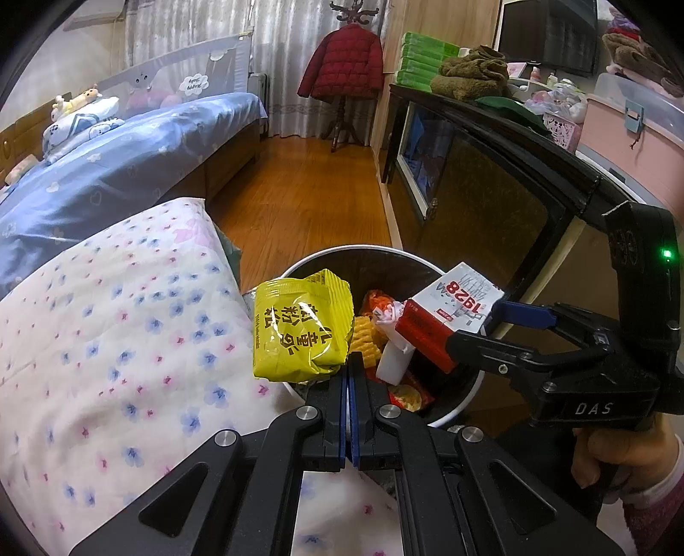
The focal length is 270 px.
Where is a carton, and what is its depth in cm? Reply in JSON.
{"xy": [453, 308], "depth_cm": 16.1}
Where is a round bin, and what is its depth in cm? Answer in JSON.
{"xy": [342, 253], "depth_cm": 28.2}
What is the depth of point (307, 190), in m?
1.353
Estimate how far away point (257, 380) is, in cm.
15.3
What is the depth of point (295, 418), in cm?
7.5
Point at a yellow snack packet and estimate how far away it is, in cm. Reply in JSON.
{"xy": [299, 329], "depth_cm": 10.5}
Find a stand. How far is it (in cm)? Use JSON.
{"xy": [340, 114], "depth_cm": 181.0}
